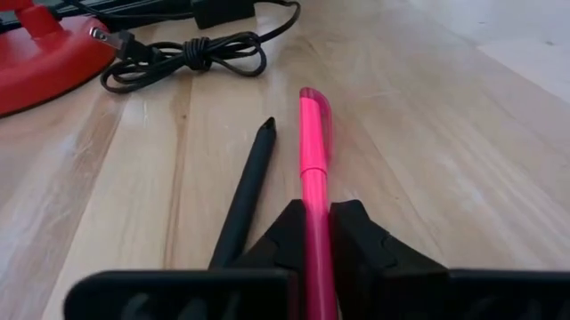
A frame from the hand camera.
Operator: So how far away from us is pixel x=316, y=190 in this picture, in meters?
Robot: 0.103 meters
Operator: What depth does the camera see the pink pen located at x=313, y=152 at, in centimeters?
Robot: 11.5 centimeters
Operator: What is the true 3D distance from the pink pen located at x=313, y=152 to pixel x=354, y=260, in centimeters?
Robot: 5.2 centimeters
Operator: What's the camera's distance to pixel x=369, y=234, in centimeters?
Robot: 7.5 centimeters
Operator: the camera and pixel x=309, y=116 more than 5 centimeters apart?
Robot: Yes
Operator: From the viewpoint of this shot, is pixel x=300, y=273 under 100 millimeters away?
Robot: Yes
